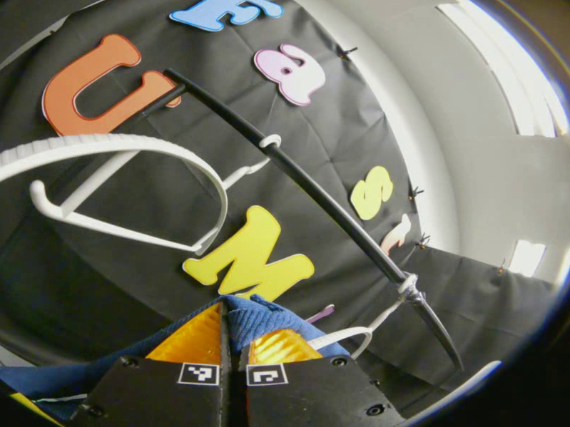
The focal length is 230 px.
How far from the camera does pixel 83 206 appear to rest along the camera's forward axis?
34.0 cm

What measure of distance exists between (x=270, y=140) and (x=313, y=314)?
74.2 centimetres

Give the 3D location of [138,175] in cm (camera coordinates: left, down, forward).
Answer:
(29.9, -8.8, 39.5)

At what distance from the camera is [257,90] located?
49.9cm

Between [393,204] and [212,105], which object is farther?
[393,204]

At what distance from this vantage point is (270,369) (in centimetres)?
6.6

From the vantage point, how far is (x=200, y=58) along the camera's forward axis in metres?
0.40

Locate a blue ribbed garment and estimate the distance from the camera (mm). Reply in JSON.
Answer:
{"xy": [265, 316], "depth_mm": 114}

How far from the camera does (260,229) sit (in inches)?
21.72

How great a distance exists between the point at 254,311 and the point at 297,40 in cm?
79.7

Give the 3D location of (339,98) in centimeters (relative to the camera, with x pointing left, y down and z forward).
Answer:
(-20.2, -42.0, 65.0)

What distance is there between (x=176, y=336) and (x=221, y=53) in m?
0.63

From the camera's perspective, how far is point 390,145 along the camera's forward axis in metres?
0.83

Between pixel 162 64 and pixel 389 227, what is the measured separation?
100.0 centimetres

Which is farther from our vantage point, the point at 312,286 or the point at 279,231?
the point at 312,286

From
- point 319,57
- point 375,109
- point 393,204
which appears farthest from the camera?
point 393,204

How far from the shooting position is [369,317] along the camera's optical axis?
91.9 centimetres

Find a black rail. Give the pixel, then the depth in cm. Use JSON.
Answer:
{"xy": [314, 189], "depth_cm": 22.3}

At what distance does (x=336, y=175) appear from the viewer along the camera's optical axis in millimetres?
693

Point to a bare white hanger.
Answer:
(95, 149)
